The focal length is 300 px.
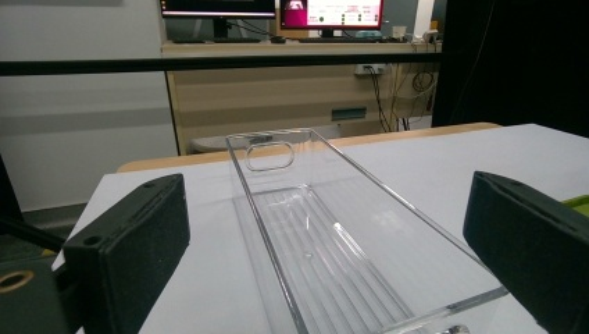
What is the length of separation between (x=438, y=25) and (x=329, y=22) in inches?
31.51

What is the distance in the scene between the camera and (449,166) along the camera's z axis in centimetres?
43.7

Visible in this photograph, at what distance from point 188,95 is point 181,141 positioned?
223 millimetres

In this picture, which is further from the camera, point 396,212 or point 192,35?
point 192,35

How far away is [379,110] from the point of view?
170.9cm

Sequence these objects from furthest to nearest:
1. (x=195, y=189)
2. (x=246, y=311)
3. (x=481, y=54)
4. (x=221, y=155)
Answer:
(x=481, y=54), (x=221, y=155), (x=195, y=189), (x=246, y=311)

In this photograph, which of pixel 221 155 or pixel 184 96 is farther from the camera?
pixel 184 96

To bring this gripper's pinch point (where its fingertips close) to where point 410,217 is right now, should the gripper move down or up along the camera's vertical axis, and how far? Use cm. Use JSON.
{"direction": "down", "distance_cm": 2.6}

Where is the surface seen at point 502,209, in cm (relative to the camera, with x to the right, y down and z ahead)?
(5.4, 1.1, 7.8)

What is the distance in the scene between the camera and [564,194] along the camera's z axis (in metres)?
0.36

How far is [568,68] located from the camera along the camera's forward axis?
43.43 inches

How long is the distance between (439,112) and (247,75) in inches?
38.74

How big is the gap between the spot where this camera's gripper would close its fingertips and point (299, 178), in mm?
252

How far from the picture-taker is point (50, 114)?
1.21m

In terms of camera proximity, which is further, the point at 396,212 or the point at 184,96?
the point at 184,96

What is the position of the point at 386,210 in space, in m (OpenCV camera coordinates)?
(0.067, 0.032, 0.220)

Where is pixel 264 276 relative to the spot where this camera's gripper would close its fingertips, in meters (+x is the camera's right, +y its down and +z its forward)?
(-0.033, 0.076, 0.117)

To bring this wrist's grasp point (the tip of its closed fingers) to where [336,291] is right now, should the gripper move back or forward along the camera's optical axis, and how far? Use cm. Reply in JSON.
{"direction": "forward", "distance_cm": 11.0}

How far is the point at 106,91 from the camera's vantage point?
124.3 cm

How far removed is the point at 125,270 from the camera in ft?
0.20

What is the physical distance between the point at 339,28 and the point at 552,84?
109.9 centimetres

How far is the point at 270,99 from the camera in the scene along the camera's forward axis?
151.3 cm

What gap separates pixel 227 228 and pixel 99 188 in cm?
19.0

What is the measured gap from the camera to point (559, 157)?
46.6 centimetres

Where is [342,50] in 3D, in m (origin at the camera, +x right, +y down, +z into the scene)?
(0.224, -0.552, 1.437)

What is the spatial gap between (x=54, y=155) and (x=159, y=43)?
2.131 feet

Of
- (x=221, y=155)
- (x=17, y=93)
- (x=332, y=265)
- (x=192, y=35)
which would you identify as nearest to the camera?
(x=332, y=265)
